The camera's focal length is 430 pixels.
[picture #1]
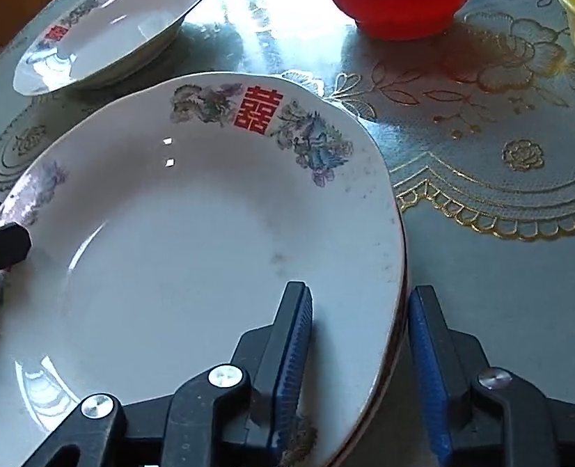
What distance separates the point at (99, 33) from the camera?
0.354 meters
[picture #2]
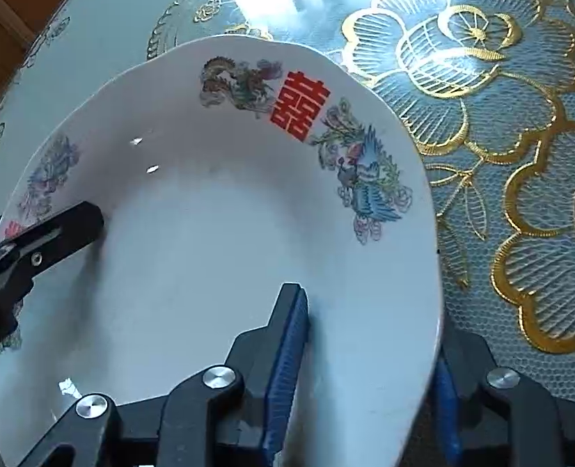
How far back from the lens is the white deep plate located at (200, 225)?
0.163 meters
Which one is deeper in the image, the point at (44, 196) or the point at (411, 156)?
the point at (44, 196)
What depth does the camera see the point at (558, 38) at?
0.143 meters
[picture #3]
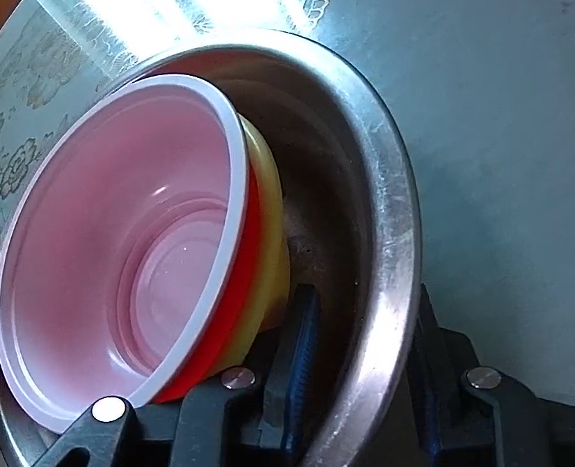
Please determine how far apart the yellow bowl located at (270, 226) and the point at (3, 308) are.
0.108 meters
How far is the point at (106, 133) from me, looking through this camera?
0.150 meters
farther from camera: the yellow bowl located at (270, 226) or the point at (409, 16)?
the point at (409, 16)
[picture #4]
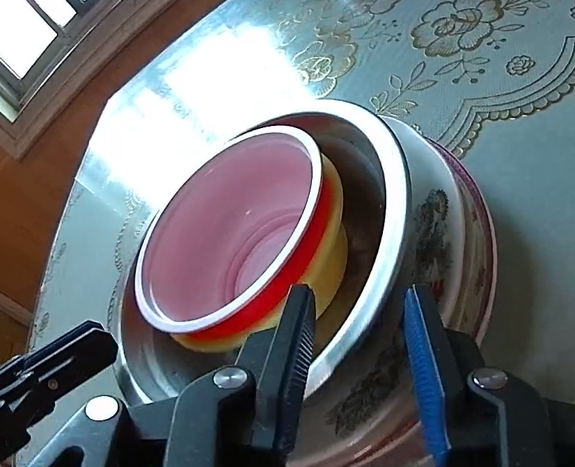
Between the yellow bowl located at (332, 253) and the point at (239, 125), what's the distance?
0.294 meters
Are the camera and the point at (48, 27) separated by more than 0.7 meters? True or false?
true
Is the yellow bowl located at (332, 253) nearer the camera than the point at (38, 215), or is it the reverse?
the yellow bowl located at (332, 253)
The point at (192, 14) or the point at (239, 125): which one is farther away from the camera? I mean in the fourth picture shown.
the point at (192, 14)
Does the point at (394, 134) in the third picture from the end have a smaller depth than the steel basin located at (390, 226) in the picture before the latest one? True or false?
false
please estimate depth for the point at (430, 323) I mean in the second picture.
0.089 meters
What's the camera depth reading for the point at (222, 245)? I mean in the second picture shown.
0.155 meters
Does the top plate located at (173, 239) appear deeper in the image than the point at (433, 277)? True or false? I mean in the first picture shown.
true
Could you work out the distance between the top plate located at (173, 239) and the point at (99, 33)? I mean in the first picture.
0.287 meters
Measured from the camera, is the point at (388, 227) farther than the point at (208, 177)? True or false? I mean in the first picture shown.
false
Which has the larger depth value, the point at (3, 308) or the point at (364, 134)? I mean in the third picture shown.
the point at (3, 308)
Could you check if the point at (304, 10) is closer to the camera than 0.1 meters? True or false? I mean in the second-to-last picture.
false
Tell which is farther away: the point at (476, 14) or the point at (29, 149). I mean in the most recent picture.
the point at (29, 149)
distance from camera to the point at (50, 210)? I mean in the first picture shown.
0.196 meters
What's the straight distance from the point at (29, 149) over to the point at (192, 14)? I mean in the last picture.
0.957 meters
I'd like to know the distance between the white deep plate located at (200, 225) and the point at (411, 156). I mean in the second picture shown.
0.089 meters
